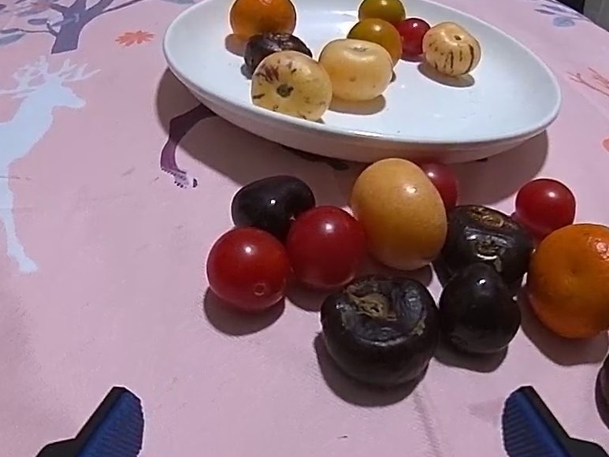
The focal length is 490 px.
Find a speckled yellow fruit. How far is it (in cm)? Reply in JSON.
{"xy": [400, 212], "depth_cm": 17.6}
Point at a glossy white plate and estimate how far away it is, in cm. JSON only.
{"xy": [501, 105], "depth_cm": 29.7}
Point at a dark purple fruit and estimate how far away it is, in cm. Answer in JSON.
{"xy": [479, 315], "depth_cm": 16.1}
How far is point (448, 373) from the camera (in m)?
0.166
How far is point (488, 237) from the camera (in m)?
0.185
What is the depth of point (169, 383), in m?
0.153
